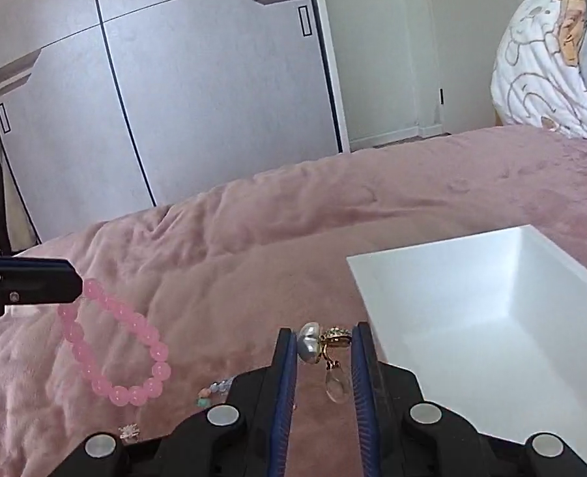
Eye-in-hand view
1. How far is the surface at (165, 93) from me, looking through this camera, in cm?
Roughly 158.9 centimeters.
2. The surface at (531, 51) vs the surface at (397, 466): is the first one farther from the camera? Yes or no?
yes
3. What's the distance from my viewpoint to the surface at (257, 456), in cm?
It's about 6.9 centimeters away.
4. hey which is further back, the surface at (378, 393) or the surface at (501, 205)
Probably the surface at (501, 205).
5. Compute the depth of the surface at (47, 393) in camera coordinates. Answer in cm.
The depth is 36.5 centimeters.
